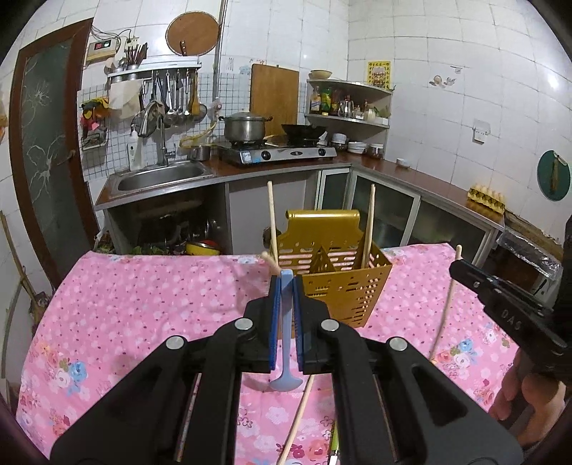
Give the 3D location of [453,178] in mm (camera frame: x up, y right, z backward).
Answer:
(383, 1296, -1313)

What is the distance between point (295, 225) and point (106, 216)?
33.30 inches

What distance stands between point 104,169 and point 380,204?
5.992 ft

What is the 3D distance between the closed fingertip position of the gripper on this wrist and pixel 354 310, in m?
0.21

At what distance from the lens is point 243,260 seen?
44.6 cm

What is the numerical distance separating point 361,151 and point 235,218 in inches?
52.59

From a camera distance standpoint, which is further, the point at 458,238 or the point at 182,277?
the point at 458,238

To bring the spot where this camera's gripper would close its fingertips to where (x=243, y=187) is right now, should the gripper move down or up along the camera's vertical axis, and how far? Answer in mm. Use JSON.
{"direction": "up", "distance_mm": 237}

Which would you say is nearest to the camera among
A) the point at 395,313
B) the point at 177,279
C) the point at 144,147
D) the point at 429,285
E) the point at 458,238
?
the point at 395,313

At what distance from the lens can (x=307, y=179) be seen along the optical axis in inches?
53.54

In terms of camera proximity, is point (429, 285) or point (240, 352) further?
point (429, 285)

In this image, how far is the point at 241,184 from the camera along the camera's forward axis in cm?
107.1

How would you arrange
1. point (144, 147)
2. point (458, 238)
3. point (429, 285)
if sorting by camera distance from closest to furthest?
point (429, 285), point (458, 238), point (144, 147)

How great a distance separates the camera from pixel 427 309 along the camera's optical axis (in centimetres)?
34.4

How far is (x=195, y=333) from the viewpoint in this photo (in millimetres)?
283

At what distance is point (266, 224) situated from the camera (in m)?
1.34

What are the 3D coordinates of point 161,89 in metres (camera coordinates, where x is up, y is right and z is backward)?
(0.818, -0.739, -0.961)

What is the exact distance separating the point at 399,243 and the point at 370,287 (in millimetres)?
1214

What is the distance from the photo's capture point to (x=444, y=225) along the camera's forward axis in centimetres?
104.4

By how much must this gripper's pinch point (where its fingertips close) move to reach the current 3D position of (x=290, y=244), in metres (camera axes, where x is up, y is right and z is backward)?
(0.012, 0.007, -0.172)

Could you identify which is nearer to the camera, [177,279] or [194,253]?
[177,279]

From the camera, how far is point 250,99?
1402 mm

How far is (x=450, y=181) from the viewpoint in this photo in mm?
1338

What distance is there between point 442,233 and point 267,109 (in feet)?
4.82

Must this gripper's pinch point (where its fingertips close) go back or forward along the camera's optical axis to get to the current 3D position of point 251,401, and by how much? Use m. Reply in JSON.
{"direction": "forward", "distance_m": 0.074}

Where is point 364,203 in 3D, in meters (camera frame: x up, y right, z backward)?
(0.174, 0.553, -1.488)

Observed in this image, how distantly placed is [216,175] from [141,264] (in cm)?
67.0
